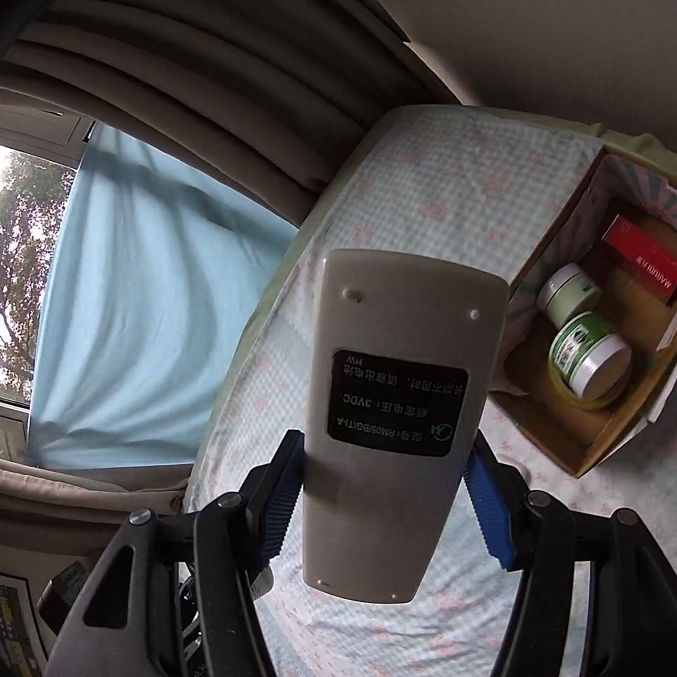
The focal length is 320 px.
Jaw opening for the grey-white remote control? A rough figure will do.
Answer:
approximately 0.05 metres
Say how far the red carton at (647, 260) is from the cardboard box at (639, 370). A rough figure will do.
Answer:
approximately 0.12 metres
What's the depth to the light blue curtain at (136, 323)? A rough figure will do.
Answer:
approximately 0.76 metres
